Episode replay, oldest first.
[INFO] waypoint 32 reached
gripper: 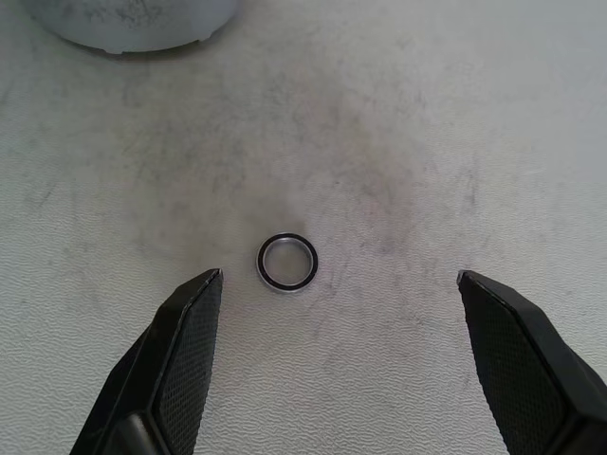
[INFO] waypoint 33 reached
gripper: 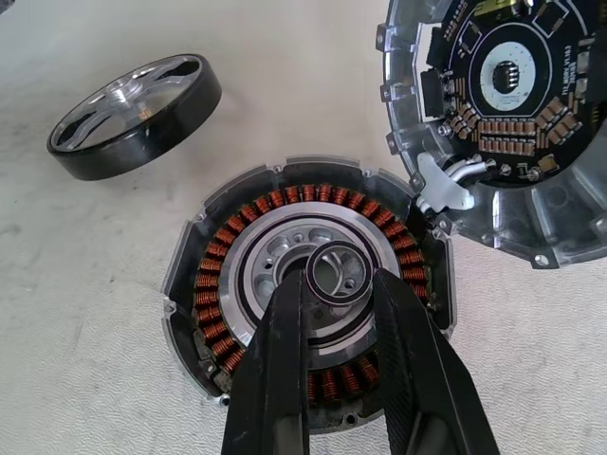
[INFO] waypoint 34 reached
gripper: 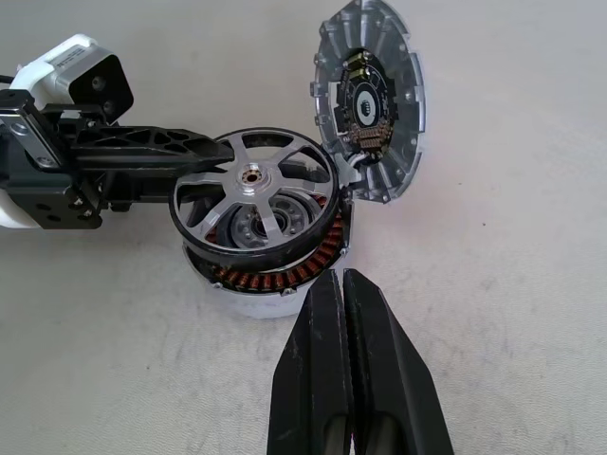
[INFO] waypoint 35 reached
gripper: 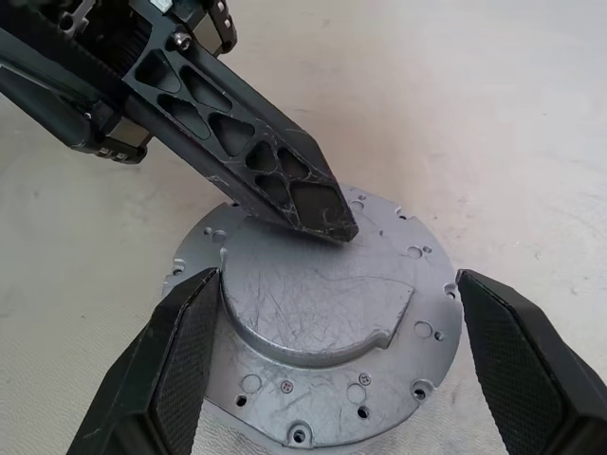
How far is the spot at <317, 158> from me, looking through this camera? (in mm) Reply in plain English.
The scene depth at the spot at <317, 158> is 95 millimetres.
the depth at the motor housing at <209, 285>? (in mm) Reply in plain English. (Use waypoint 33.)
The camera is separated from the motor housing at <209, 285> by 122 millimetres.
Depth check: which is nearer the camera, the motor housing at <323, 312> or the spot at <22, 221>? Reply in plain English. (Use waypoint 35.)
Between the motor housing at <323, 312> and the spot at <22, 221>, the lens is nearest to the motor housing at <323, 312>.
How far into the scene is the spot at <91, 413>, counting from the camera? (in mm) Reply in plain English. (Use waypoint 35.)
The spot at <91, 413> lies at roughly 61 millimetres from the camera.
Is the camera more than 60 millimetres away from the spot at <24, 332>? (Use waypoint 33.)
Yes.
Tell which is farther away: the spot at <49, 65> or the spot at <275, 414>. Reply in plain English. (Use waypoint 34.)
From the camera's viewpoint, the farther of the spot at <49, 65> and the spot at <275, 414> is the spot at <49, 65>.
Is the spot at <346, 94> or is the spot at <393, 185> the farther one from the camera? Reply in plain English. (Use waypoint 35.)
Between the spot at <346, 94> and the spot at <393, 185>, the greater distance from the camera belongs to the spot at <346, 94>.
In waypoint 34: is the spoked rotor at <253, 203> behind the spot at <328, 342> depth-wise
Yes.
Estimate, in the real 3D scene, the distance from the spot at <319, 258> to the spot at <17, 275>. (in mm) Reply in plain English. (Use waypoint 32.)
Measured point to point, the spot at <319, 258> and the spot at <17, 275> are 99 millimetres apart.
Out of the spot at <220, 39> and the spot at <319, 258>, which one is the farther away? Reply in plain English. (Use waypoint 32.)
Of the spot at <220, 39> and the spot at <319, 258>, the one with the larger depth is the spot at <220, 39>.
